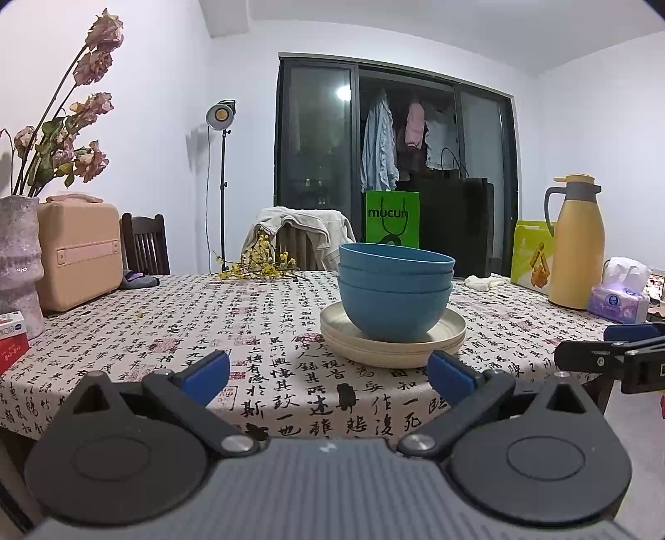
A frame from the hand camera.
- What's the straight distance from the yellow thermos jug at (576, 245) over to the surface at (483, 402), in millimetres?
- roughly 722 millimetres
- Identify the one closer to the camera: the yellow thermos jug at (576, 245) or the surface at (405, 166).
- the yellow thermos jug at (576, 245)
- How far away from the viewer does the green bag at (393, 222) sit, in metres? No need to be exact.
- roughly 0.99 metres
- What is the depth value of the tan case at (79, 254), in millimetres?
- roughly 543 millimetres
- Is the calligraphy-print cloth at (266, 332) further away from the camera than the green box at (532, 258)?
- nope
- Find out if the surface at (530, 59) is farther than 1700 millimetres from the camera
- yep
